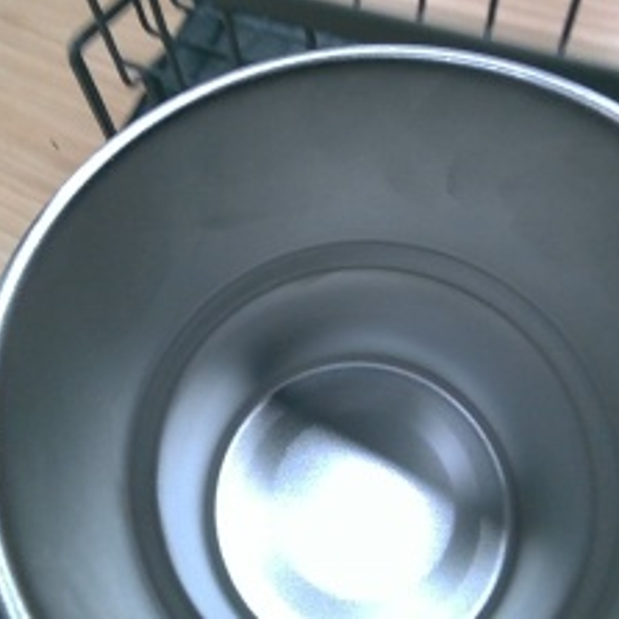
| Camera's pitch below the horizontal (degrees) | 59 |
